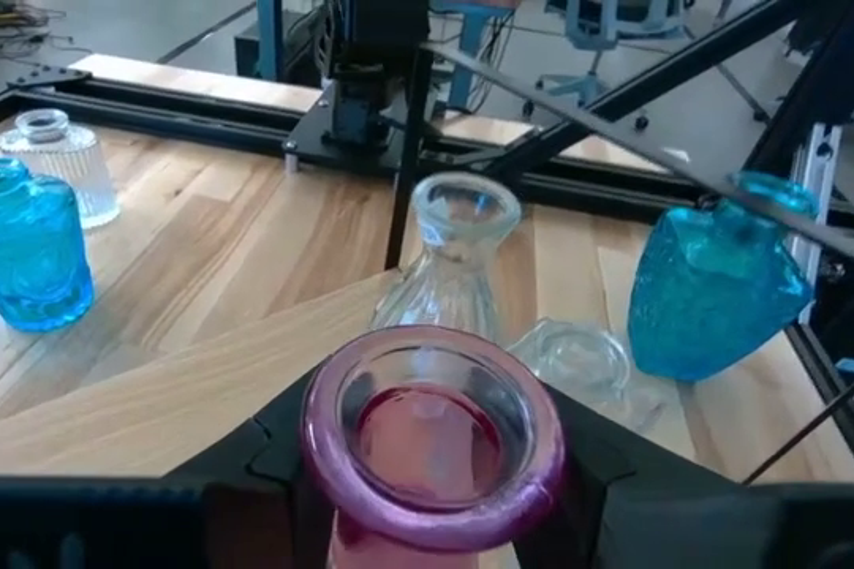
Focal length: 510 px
Operator: Keeping the ribbed pink vase near (430, 435) visible while masking the teal vase near (723, 290), from which side of the image should a card slide in: left or right?
(A) right (B) left
Robot: (A) right
Operator: The teal vase near (723, 290) should sit in the middle of the final image. Adding canvas is not allowed, only trimming: which side, left or right?
(A) left (B) right
Robot: (A) left
